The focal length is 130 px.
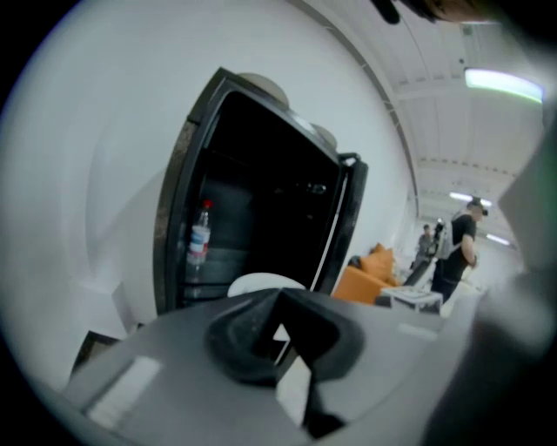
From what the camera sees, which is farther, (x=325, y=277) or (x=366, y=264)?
(x=366, y=264)

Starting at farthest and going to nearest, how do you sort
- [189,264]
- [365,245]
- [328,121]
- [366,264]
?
1. [365,245]
2. [366,264]
3. [328,121]
4. [189,264]

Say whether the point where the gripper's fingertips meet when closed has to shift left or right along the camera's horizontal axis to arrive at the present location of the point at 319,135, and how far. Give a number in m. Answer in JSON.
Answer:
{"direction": "right", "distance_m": 0.085}

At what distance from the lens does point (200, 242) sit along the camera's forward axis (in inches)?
15.52

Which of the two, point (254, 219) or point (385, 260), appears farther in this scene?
point (385, 260)

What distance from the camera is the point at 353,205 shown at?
309 mm

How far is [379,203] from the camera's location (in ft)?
4.40

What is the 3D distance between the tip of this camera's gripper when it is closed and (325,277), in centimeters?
25.6

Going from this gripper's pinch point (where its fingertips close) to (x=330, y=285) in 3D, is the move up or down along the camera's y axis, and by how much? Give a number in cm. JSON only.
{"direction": "down", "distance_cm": 11.4}

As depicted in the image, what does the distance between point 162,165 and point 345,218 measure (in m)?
0.63

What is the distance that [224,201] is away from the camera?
1.552 ft

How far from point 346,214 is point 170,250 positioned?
36.7 cm

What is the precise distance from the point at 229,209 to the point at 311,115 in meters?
0.70

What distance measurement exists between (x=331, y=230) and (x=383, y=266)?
1283 millimetres

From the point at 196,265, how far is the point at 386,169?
2.05 meters

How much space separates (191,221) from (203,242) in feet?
0.26

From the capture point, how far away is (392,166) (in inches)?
55.53

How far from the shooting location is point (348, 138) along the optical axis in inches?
32.22

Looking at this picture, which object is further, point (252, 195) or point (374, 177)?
point (374, 177)

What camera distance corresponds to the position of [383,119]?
1.10 metres

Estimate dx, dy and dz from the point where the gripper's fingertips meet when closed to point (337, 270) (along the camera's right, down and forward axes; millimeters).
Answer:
(146, 72, 210)

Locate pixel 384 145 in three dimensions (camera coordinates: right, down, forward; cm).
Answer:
(125.2, -92.4, 117.8)

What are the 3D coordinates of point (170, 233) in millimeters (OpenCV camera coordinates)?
(-149, 13, 149)

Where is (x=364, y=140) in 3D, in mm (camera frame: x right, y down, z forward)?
(758, -737, 932)

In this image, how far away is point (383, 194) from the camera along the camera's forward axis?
4.457ft

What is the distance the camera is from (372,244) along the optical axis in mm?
1494

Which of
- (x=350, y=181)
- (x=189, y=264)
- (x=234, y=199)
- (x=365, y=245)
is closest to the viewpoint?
(x=350, y=181)
